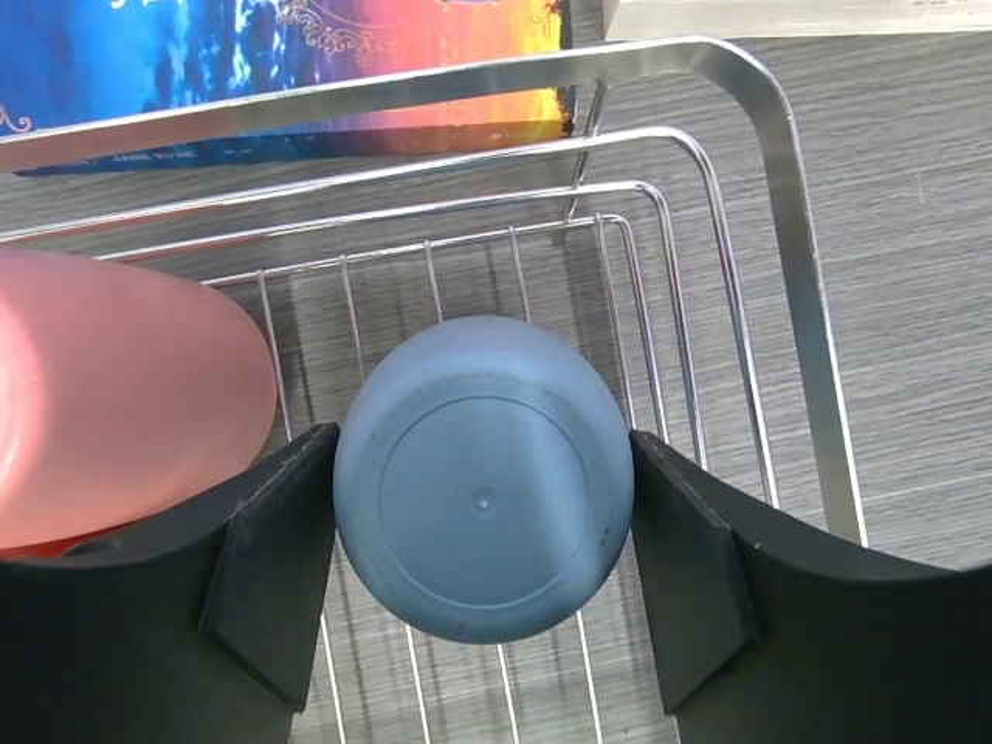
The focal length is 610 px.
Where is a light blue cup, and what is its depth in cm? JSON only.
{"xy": [484, 465], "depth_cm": 11.0}
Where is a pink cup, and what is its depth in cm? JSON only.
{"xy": [140, 378], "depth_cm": 13.1}
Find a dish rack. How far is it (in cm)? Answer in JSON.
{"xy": [481, 706], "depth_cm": 23.9}
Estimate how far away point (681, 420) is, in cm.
24.0
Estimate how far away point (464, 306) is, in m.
0.236
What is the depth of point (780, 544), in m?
0.078
